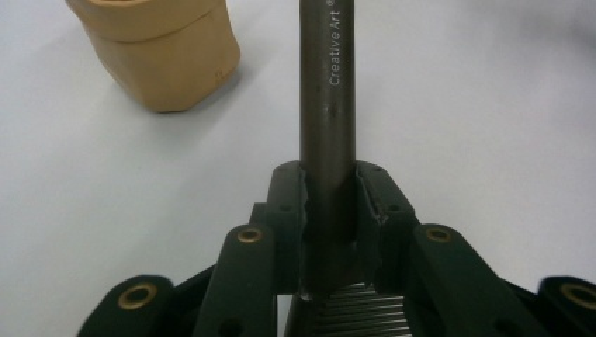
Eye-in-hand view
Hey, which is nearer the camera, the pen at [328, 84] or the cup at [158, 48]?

Of the pen at [328, 84] and the cup at [158, 48], the lower depth value goes to the pen.

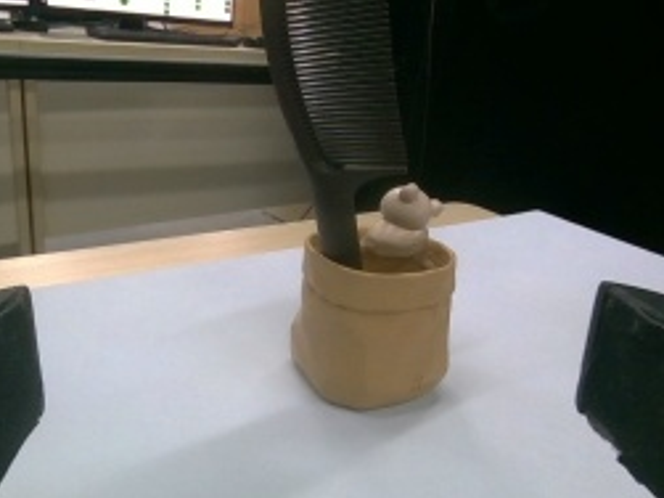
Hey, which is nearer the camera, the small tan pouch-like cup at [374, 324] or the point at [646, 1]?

Of the small tan pouch-like cup at [374, 324] and the point at [646, 1], the lower depth value goes to the small tan pouch-like cup at [374, 324].

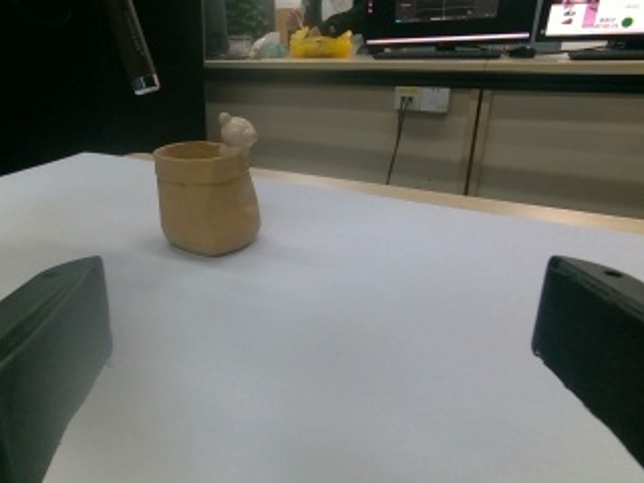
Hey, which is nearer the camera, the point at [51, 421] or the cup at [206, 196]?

Of the point at [51, 421] and the cup at [206, 196], the lower depth value goes to the point at [51, 421].

